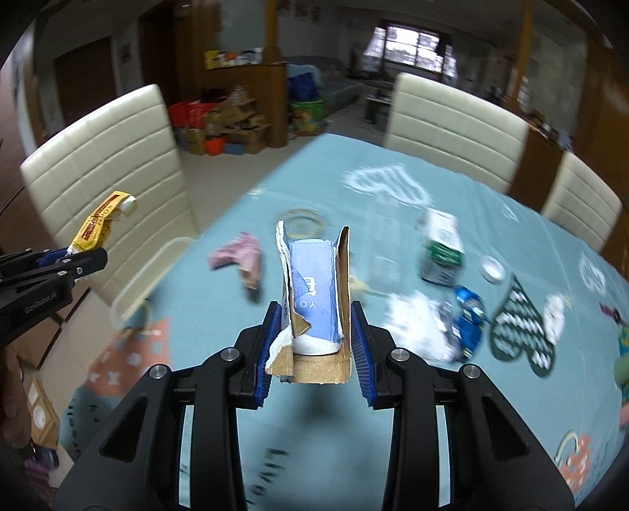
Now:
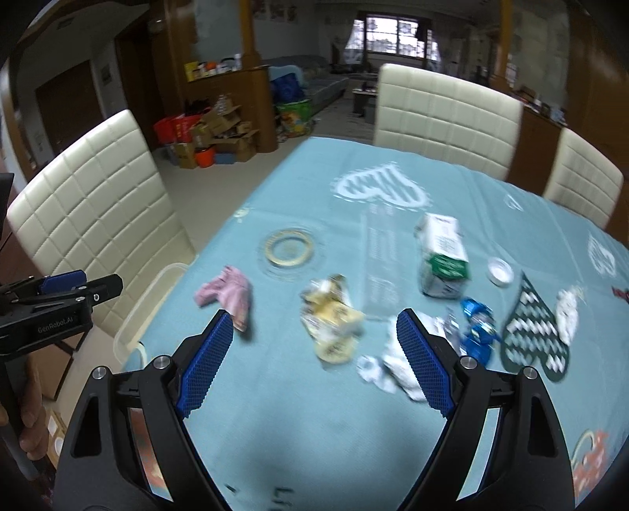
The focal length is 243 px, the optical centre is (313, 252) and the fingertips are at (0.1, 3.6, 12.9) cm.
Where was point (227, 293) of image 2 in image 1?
[242, 255]
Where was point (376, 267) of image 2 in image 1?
[380, 247]
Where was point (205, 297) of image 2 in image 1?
[219, 259]
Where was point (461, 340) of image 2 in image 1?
[454, 320]
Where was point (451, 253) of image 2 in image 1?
[448, 243]
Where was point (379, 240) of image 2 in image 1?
[384, 226]
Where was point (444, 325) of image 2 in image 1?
[438, 307]
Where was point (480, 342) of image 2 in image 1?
[472, 322]
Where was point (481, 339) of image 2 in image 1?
[474, 319]
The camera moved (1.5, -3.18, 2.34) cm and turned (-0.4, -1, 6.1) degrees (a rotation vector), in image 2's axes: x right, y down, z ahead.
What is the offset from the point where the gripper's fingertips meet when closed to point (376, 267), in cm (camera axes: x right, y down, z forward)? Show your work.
In image 1: (380, 247)
Lens distortion: small
With the camera's turn undone = (380, 247) rotated by (0.4, 1, -6.1) degrees = (384, 238)
Shift in y = 238 - 267 = -29 px
Pixels from centre = 238 - 252 = -14 px
Depth = (focal length * move down - pixels from centre * move ahead) / shift = (243 * (-3.18) - (-14) * 2.34) / (-29) = (-772.74 - (-32.76)) / (-29) = -739.98 / (-29) = 25.5 cm
Right of the camera = (x - centre x) * depth / focal length = (376 - 313) * 25.5 / 243 = 6.6 cm
Down from the camera = (y - centre y) * depth / focal length = (267 - 252) * 25.5 / 243 = 1.6 cm
From the fingertips = (right, down, depth) - fingertips = (6.6, 1.6, 25.5) - (0.1, 3.6, 12.9) = (6.5, -2.0, 12.6) cm
Between the fingers? no
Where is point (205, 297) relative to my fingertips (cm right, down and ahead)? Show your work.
In image 1: (219, 259)
Lens distortion: too large to triangulate
Depth ~ 24.4 cm
Right of the camera ~ -11.9 cm
Down from the camera ~ 4.9 cm
From the fingertips = (right, down, depth) - fingertips = (-11.9, 4.9, 24.4) - (0.1, 3.6, 12.9) = (-12.0, 1.3, 11.5) cm
Between the fingers? no
